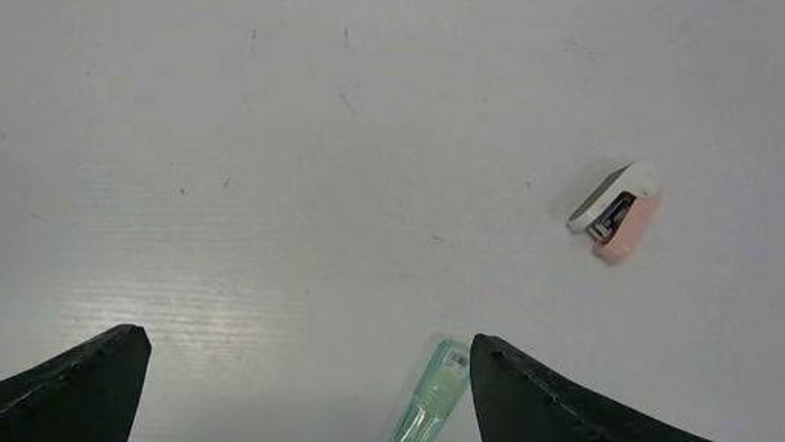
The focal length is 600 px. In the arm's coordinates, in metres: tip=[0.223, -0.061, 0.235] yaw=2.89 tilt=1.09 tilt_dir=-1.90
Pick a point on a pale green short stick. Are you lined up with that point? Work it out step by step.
Pale green short stick: at (429, 403)
Spot straight below the gripper: (264, 378)
Gap right in the image ≈ 0.100 m
Gap up in the image ≈ -0.015 m
Image right, in the arm's axes = (cos(yaw), sin(yaw)) = (cos(2.89), sin(2.89)) = (-0.969, 0.249)
Image up, in the arm's axes = (-sin(yaw), cos(yaw)) = (-0.249, -0.969)
Move = gap right × image right + gap up × image up = 0.100 × (-0.969, 0.249) + (-0.015) × (-0.249, -0.969) = (-0.093, 0.039) m
New position = tip + move = (0.223, -0.061) + (-0.093, 0.039) = (0.130, -0.022) m
Length of the move = √((-0.093)² + 0.039²) = 0.101 m
Lined up (within 0.02 m)? 0.101 ≥ 0.02, so no
